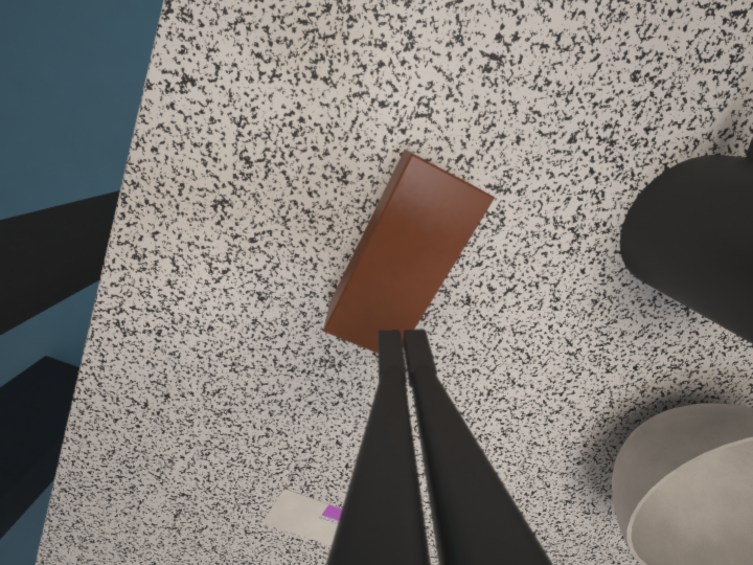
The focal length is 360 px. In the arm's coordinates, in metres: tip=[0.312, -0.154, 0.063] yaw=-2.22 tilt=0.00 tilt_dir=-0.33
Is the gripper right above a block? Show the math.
Block: pixel (405, 251)
Spot straight below the gripper: (392, 272)
Offset right in the picture ≈ 0.007 m
Offset up in the picture ≈ 0.012 m
Picture right, in the arm's axes = (cos(yaw), sin(yaw)) = (cos(-2.22), sin(-2.22)) = (-0.605, -0.797)
Picture up, in the arm's axes = (-sin(yaw), cos(yaw)) = (0.797, -0.605)
Move = offset right × picture right + offset up × picture up = 0.007 × (-0.605, -0.797) + 0.012 × (0.797, -0.605) = (0.005, -0.013) m
Target = tip + move = (0.312, -0.154) + (0.005, -0.013) = (0.317, -0.167) m
Distance to move = √(0.005² + (-0.013)²) = 0.014 m
Lined up (within 0.02 m)? 0.014 < 0.02, so yes
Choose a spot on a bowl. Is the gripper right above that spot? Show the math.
Bowl: pixel (696, 496)
Spot straight below the gripper: (392, 272)
Offset right in the picture ≈ 0.265 m
Offset up in the picture ≈ -0.223 m
Picture right, in the arm's axes = (cos(yaw), sin(yaw)) = (cos(-2.22), sin(-2.22)) = (-0.605, -0.797)
Picture up, in the arm's axes = (-sin(yaw), cos(yaw)) = (0.797, -0.605)
Move = offset right × picture right + offset up × picture up = 0.265 × (-0.605, -0.797) + (-0.223) × (0.797, -0.605) = (-0.338, -0.076) m
Target = tip + move = (0.312, -0.154) + (-0.338, -0.076) = (-0.026, -0.230) m
Distance to move = √((-0.338)² + (-0.076)²) = 0.346 m
Lined up (within 0.02 m)? 0.346 ≥ 0.02, so no
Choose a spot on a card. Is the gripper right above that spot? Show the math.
Card: pixel (304, 517)
Spot straight below the gripper: (392, 272)
Offset right in the picture ≈ -0.080 m
Offset up in the picture ≈ -0.264 m
Picture right, in the arm's axes = (cos(yaw), sin(yaw)) = (cos(-2.22), sin(-2.22)) = (-0.605, -0.797)
Picture up, in the arm's axes = (-sin(yaw), cos(yaw)) = (0.797, -0.605)
Move = offset right × picture right + offset up × picture up = -0.080 × (-0.605, -0.797) + (-0.264) × (0.797, -0.605) = (-0.162, 0.223) m
Target = tip + move = (0.312, -0.154) + (-0.162, 0.223) = (0.150, 0.069) m
Distance to move = √((-0.162)² + 0.223²) = 0.276 m
Lined up (within 0.02 m)? 0.276 ≥ 0.02, so no
